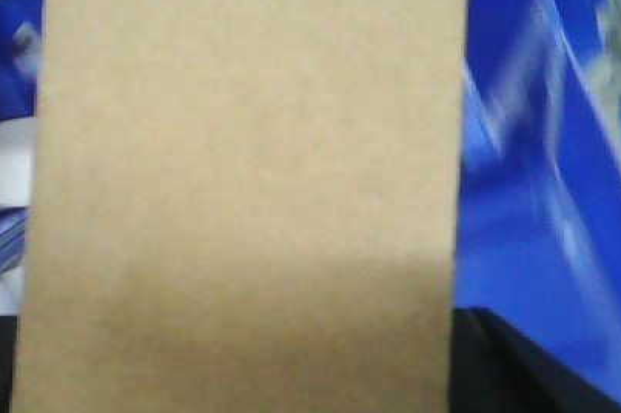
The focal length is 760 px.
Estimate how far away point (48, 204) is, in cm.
9.5
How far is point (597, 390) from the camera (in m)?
0.087
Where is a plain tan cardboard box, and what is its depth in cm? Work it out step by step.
Location: (234, 327)
Opposite edges: (38, 171), (455, 189)
Size in the image = sqrt((455 - 38)^2 + (189 - 171)^2) = 417 px
Real size ≈ 5.1 cm
Distance = focal length * real size / size in the image = 760 * 5.1 / 417 = 9.3 cm
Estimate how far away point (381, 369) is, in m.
0.088
